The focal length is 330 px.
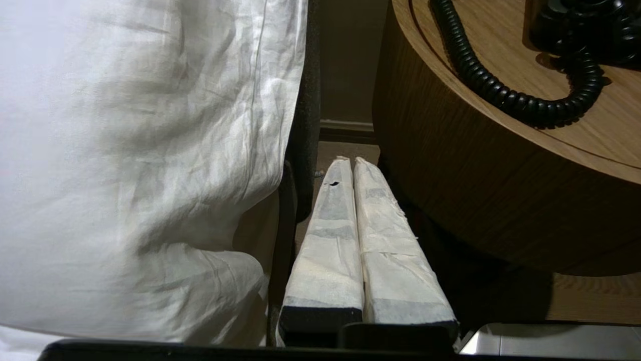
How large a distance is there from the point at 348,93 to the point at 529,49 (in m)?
0.623

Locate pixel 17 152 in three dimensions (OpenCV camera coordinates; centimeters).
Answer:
(-14.0, -1.6, 14.7)

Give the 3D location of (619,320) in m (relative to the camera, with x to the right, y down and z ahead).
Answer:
(0.653, 0.297, 0.724)

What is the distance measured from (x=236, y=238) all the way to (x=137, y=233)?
12.8 centimetres

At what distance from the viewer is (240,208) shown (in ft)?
0.797

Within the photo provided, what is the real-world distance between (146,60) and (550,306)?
893 millimetres

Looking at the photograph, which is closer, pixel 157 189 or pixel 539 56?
pixel 157 189

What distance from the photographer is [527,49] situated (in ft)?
0.898

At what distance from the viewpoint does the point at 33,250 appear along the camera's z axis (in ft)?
0.482

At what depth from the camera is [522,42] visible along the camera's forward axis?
27.8 cm

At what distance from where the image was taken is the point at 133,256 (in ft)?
0.528

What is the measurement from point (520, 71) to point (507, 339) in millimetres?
443

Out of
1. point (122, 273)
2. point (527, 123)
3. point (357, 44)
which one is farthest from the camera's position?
point (357, 44)

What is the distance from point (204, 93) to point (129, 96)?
0.049 m

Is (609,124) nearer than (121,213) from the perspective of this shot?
No

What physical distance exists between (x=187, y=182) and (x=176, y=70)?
67mm

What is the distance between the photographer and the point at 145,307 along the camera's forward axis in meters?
0.170

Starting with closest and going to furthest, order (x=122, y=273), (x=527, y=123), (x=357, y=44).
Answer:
(x=122, y=273) < (x=527, y=123) < (x=357, y=44)

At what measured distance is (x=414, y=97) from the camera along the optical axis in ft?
0.941

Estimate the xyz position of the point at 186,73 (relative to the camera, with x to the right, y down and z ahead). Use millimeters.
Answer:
(-85, -69, 198)

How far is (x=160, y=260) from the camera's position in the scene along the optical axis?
176mm

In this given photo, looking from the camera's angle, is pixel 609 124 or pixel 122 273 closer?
pixel 122 273

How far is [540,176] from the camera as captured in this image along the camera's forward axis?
23.3 cm
